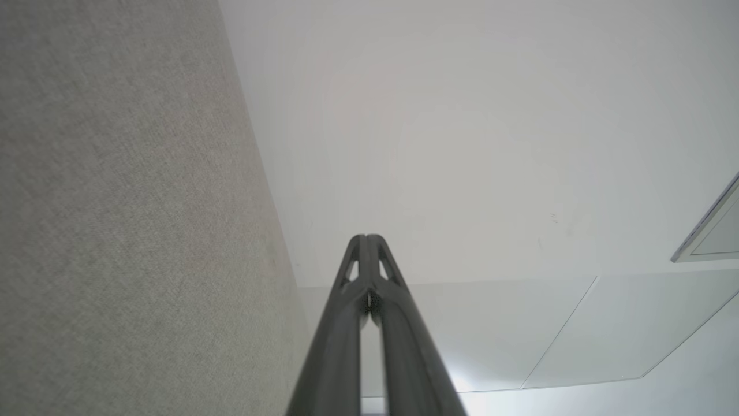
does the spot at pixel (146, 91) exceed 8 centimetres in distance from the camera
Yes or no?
yes
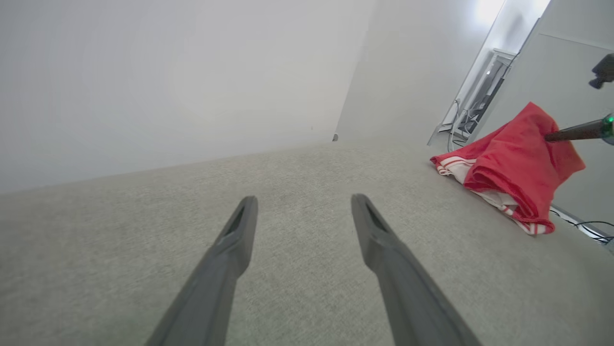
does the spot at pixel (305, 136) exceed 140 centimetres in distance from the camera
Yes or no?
no
